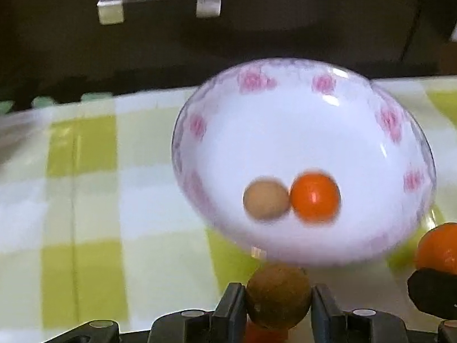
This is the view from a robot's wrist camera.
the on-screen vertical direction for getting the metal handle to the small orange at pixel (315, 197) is down
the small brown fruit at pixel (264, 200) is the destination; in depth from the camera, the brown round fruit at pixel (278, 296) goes farther
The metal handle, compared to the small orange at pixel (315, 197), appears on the left side in the image.
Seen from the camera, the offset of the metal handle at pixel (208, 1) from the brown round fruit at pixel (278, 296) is 5.1 cm to the left, 17.3 cm up and 13.7 cm forward.
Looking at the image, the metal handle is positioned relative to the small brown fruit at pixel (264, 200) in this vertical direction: up.
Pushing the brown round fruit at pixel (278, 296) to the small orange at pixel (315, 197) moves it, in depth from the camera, farther
